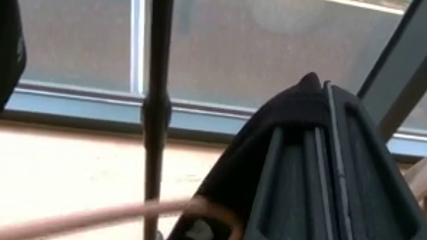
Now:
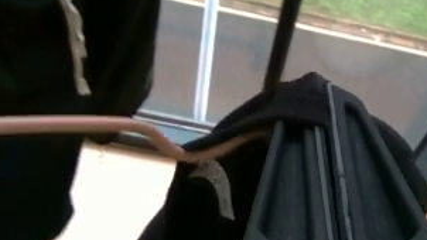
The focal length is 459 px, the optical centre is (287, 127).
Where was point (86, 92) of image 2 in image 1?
out of view
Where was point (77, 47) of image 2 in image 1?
out of view
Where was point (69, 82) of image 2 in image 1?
out of view
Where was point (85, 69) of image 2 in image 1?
out of view
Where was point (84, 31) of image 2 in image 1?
out of view
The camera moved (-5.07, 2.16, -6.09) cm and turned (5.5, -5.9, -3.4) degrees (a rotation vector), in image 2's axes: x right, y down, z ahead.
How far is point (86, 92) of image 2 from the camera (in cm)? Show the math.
Same point in image 1: out of view, so can't triangulate
Estimated depth ≈ 49.8 cm
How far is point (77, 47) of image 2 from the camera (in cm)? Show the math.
Same point in image 1: out of view, so can't triangulate
Estimated depth ≈ 45.8 cm
